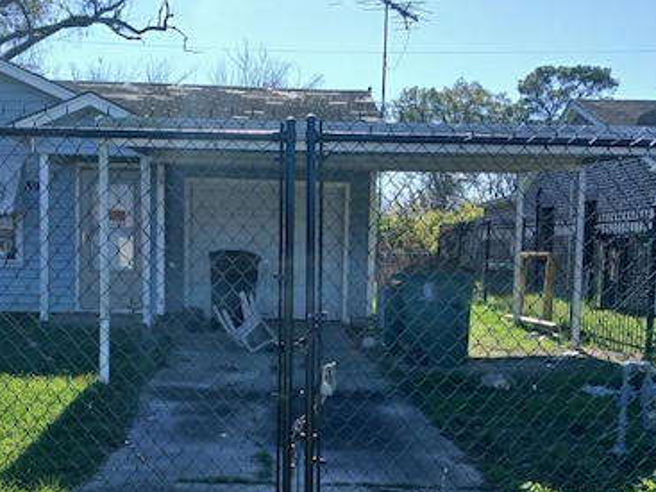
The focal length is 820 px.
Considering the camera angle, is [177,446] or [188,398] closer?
[177,446]

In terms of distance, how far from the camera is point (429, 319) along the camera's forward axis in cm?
1037

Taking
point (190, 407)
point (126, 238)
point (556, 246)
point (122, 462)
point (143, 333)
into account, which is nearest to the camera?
point (122, 462)

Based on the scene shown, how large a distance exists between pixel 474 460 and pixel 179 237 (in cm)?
885

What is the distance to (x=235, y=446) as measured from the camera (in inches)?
238

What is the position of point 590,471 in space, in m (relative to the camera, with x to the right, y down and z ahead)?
(1.76, 1.51, 5.49)

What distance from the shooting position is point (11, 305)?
42.6ft

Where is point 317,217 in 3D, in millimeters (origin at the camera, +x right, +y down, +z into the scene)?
(-44, -110, 3251)

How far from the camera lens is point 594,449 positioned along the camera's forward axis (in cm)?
610

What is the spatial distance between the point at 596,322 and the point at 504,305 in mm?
3565

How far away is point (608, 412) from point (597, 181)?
10.9 m

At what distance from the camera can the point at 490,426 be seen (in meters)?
6.79

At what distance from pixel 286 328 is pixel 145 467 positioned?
267 cm

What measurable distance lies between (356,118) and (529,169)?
2566 mm

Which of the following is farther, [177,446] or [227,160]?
[227,160]

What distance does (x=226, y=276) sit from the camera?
12.1 metres

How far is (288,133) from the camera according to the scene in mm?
3108

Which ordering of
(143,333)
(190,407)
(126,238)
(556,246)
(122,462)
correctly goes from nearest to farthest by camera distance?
(122,462) → (190,407) → (143,333) → (126,238) → (556,246)

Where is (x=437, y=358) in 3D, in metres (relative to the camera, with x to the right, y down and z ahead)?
(1.37, 1.43, 10.37)

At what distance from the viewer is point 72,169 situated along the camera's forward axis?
13.4 meters

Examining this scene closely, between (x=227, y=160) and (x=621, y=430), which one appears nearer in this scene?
(x=621, y=430)

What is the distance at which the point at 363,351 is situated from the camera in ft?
36.4

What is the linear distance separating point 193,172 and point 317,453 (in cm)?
1046
